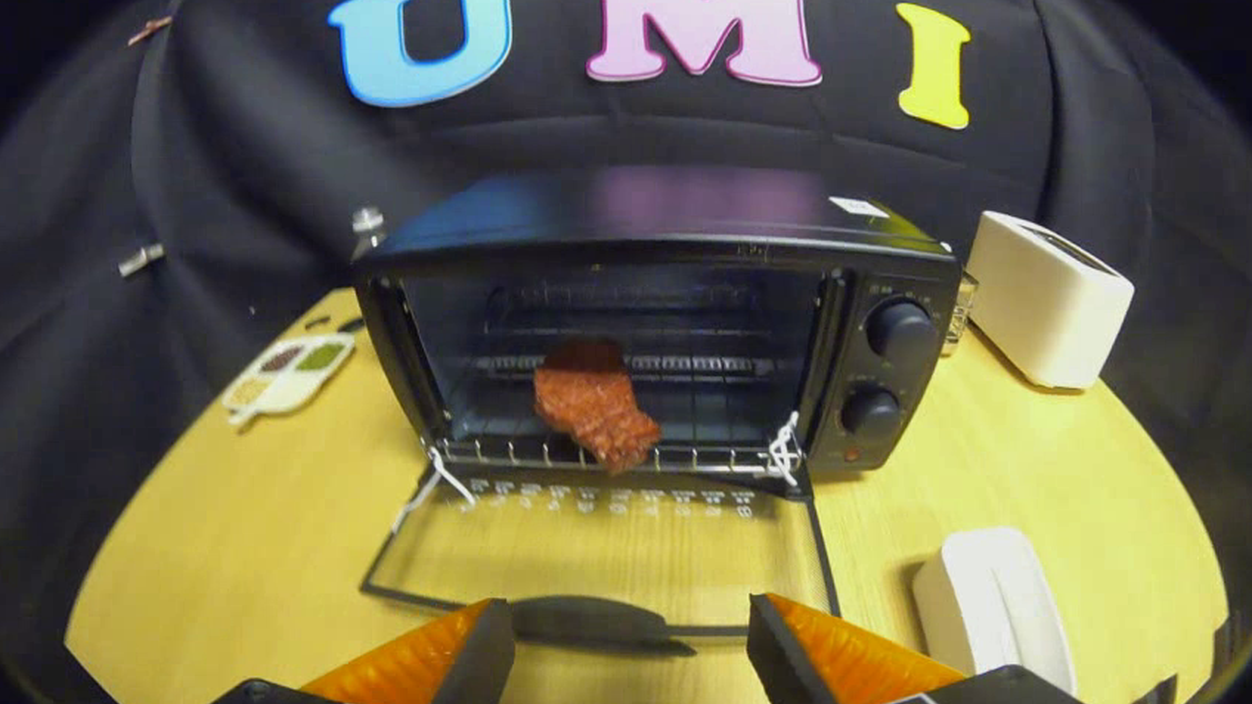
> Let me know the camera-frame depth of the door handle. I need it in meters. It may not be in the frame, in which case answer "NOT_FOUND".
Estimated at 0.242 m.
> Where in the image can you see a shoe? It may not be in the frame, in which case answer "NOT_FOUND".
NOT_FOUND
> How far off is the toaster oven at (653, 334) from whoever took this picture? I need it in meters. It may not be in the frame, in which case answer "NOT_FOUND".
The camera is 0.396 m from the toaster oven at (653, 334).
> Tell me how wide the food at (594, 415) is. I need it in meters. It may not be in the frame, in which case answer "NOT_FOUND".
Somewhere near 0.052 m.
